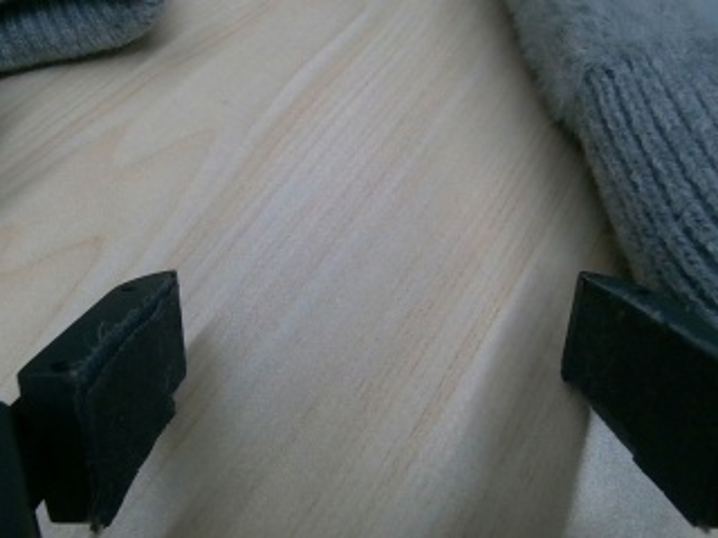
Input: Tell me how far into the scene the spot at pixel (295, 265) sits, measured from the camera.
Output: About 0.115 m
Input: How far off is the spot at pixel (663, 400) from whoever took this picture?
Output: About 0.071 m
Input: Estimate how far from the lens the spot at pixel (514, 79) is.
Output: About 0.151 m
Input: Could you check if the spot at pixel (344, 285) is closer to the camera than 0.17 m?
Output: Yes
